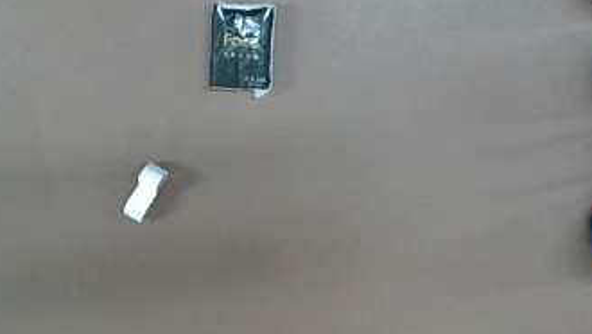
Q1. The black packet at [244, 49]: how wide?
A1. 54mm.

Q2. Let me know the depth of the black packet at [244, 49].
A2. 603mm.

Q3. Find the distance between the white paper scrap at [146, 193] and the black packet at [244, 49].
A3. 156mm.

